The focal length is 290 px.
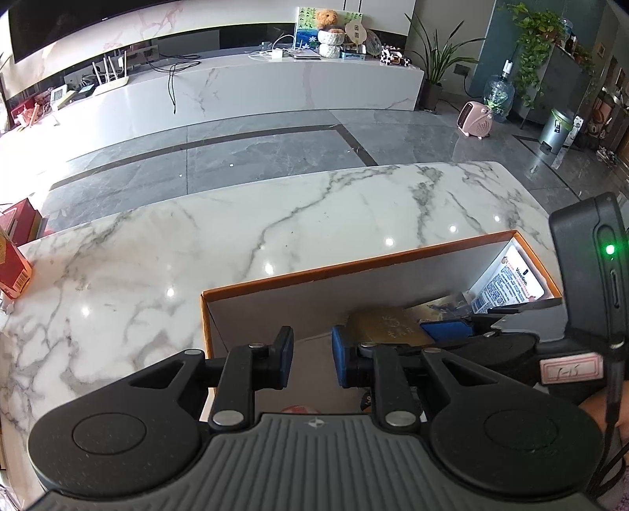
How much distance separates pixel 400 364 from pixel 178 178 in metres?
1.090

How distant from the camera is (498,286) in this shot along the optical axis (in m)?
0.234

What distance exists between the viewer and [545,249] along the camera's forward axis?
14.66 inches

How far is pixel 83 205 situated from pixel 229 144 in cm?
65.7

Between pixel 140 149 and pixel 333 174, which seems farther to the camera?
pixel 140 149

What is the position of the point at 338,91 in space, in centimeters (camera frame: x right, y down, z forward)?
(12.1, -88.1, 132.4)

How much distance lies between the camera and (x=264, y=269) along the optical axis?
0.308 m

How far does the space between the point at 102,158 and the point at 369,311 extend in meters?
1.410

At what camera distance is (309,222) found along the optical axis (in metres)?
0.357

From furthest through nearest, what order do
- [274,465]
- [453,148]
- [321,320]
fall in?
1. [453,148]
2. [321,320]
3. [274,465]

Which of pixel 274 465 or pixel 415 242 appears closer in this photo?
pixel 274 465

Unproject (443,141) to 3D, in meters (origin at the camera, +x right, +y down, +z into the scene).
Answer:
(0.684, -0.647, 1.367)

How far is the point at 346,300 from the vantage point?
21.6 centimetres

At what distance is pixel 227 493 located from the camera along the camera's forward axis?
0.122 ft

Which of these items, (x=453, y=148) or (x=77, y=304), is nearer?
(x=77, y=304)

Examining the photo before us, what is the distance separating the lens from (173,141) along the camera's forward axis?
44.08 inches

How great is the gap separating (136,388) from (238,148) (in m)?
1.184

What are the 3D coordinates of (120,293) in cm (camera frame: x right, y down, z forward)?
(-20.4, 3.2, 25.8)

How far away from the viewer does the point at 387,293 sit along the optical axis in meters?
0.230

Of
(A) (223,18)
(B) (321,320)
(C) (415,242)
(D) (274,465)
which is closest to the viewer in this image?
(D) (274,465)

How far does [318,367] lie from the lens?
0.776 feet

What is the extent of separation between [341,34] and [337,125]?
1.674 feet

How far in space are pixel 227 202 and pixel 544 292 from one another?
36.9 centimetres
